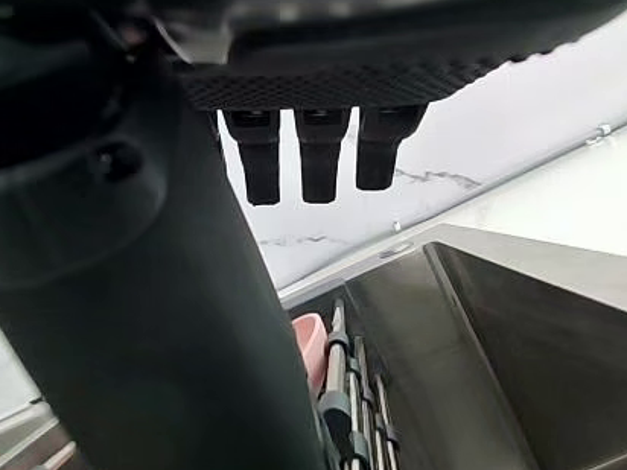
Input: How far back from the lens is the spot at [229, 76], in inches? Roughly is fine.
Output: 2 in
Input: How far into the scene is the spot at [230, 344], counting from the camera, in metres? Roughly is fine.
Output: 0.06 m
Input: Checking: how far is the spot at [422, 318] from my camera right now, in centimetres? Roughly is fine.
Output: 33 cm
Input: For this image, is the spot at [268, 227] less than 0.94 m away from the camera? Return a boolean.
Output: true
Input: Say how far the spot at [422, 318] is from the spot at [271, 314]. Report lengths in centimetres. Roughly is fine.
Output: 28 cm
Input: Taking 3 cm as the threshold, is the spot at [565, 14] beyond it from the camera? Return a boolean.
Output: true
